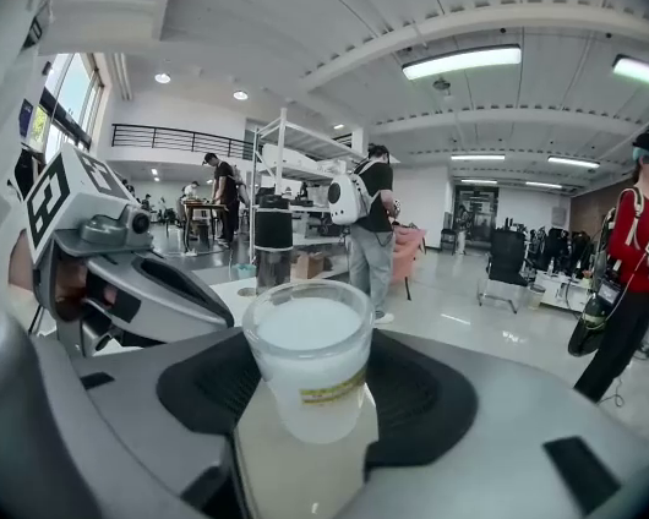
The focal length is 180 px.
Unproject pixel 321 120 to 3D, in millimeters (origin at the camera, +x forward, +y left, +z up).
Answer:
(6111, 71, 5469)

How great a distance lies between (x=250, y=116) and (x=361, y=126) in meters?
6.493

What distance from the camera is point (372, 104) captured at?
2566 mm

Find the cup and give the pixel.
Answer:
(309,350)

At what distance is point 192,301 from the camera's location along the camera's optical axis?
108mm

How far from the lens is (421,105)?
235.3cm

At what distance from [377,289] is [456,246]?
5.376 metres

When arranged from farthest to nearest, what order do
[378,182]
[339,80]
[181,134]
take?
[181,134] > [339,80] > [378,182]

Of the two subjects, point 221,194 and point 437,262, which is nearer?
point 221,194

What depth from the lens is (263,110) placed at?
242.05 inches

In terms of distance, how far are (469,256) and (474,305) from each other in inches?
151.85

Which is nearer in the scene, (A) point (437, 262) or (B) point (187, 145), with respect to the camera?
(A) point (437, 262)

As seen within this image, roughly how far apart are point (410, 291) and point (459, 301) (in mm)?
681

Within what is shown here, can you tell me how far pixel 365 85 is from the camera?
6.727ft

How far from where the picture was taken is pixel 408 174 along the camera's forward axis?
5579mm

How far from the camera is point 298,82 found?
1.930 meters

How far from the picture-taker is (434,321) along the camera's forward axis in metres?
1.778

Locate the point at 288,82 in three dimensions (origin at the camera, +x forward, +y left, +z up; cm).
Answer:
(186.8, 48.2, 244.6)
